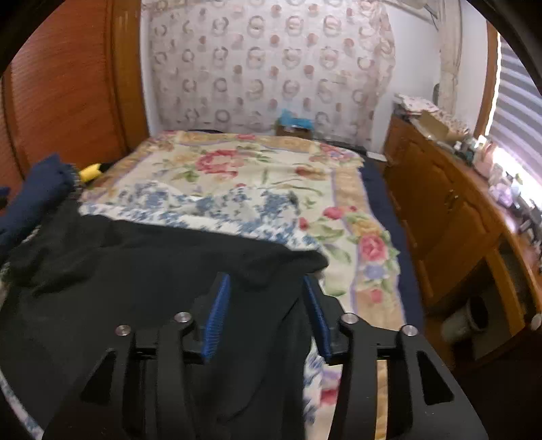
Question: depth from camera for the black garment located at (136, 271)
In centimeters, please. Round it. Answer in JSON.
Answer: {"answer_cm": 21}

Question: What's the distance to the floral bedcover located at (237, 162) from the camera position? In centimeters, please. Round it. Answer in JSON.
Answer: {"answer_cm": 101}

Question: If I'm looking through this camera, how far away is the long wooden cabinet located at (440, 203)? In centimeters, please. Round it. Answer in JSON.
Answer: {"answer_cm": 91}

Question: So how far is the floral bedcover located at (237, 162) from the black garment located at (136, 271)? In centimeters, please. Round it. Answer in JSON.
Answer: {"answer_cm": 88}

Question: Need to know how much deeper the surface at (295, 111) is than the surface at (317, 217). In centimeters, please. Round it. Answer in JSON.
Answer: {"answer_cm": 98}

